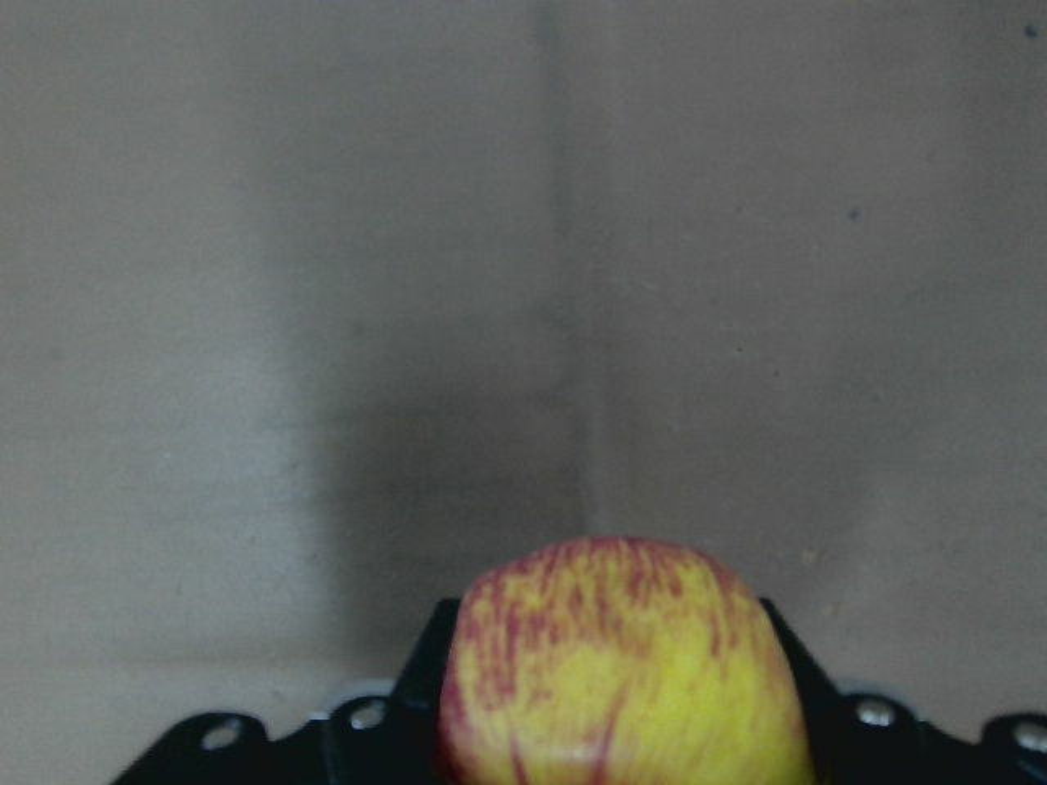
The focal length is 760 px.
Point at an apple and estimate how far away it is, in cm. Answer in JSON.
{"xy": [615, 661], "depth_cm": 10.4}
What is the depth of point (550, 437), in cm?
15.8
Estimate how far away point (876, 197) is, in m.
0.142
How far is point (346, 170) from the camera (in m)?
0.153
